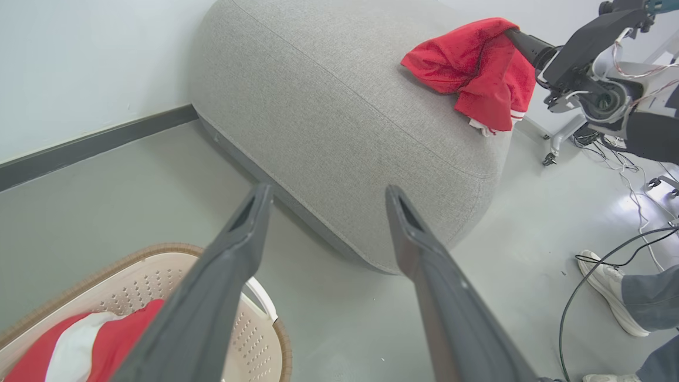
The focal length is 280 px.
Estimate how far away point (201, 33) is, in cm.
46.4
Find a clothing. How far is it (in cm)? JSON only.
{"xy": [468, 63], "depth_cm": 38.1}
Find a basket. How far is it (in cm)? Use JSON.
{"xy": [139, 280], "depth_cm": 33.6}
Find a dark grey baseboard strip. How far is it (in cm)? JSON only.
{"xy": [64, 158], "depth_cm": 47.3}
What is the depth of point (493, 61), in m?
0.363
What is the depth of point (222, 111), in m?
0.500
